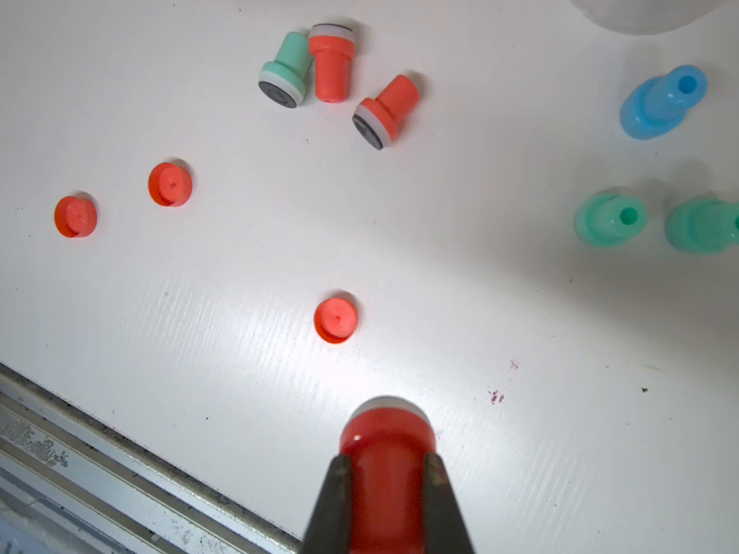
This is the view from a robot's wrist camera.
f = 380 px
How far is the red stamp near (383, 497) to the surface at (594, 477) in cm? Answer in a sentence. It comes to 19.6 centimeters.
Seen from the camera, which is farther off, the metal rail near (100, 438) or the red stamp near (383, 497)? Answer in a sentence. The metal rail is more distant.
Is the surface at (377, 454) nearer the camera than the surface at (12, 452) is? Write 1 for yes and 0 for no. 1
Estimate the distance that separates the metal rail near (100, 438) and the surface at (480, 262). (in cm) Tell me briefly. About 28.4 centimeters apart.
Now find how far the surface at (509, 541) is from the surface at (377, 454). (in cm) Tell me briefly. Roughly 18.9 centimeters in a straight line.
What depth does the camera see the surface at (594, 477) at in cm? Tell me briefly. About 21.5 centimeters.
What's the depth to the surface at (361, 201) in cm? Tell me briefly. Maybe 23.3 centimeters.
